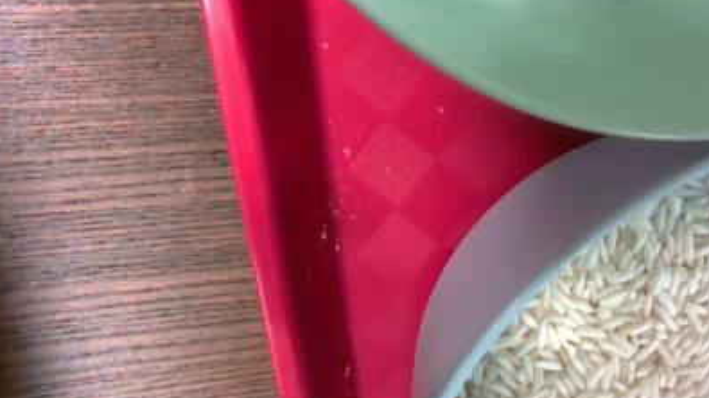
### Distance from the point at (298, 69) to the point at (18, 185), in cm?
The distance is about 5.3 centimetres.

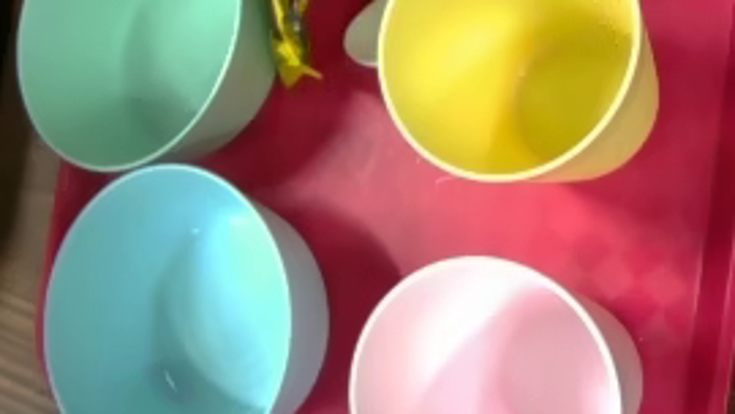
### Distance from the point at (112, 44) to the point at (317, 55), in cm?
The distance is about 10.5 centimetres.

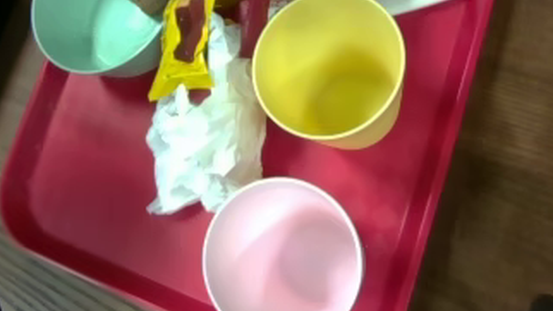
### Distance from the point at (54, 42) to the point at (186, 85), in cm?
The distance is about 14.0 centimetres.

